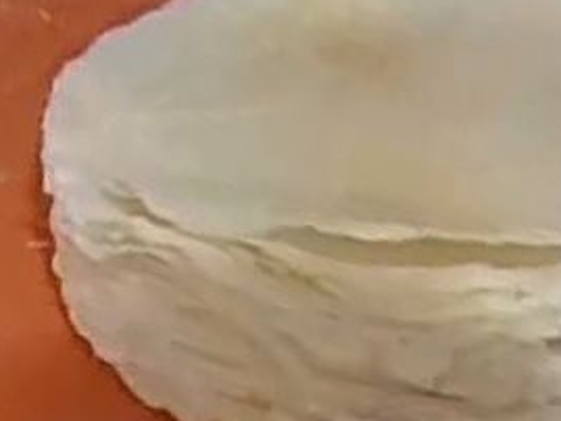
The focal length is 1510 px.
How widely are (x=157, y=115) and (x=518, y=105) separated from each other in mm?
161

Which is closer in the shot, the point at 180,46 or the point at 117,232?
the point at 117,232

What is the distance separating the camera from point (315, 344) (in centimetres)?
56.8

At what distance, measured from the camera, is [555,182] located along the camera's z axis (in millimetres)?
643

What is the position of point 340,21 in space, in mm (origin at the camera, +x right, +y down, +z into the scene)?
(28, -88, 705)

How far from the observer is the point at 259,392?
587 millimetres

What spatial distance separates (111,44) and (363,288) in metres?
0.20

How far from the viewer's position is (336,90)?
68.3 cm

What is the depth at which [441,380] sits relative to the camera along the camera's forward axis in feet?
1.85

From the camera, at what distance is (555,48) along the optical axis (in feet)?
2.27

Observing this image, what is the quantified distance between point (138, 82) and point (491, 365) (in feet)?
0.70

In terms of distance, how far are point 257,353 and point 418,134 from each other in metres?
0.14

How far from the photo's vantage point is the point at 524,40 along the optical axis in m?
0.69

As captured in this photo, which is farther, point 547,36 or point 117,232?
point 547,36

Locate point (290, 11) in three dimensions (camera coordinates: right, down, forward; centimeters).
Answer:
(0.5, -9.3, 70.7)

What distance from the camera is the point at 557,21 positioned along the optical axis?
0.70 meters

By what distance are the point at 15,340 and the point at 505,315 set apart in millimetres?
232

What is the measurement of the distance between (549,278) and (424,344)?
53 mm

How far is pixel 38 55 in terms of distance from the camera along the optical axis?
84.3cm

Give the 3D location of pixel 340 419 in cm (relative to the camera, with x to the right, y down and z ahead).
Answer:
(2.3, 8.1, 58.0)
